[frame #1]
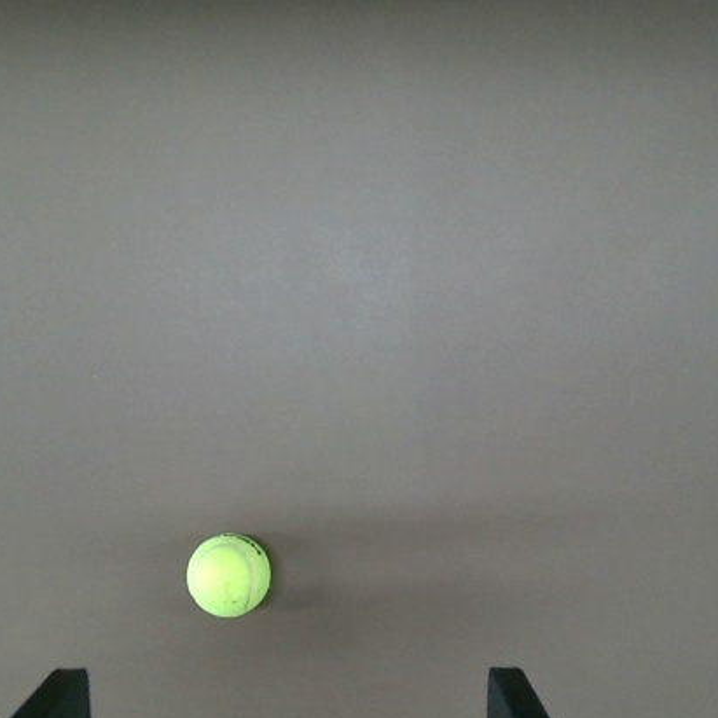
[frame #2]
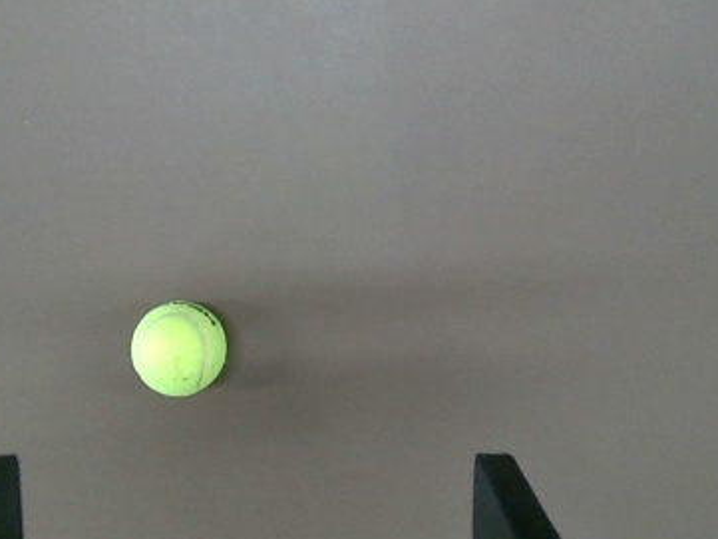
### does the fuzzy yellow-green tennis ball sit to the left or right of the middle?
Left.

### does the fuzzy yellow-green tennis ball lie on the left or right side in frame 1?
Left.

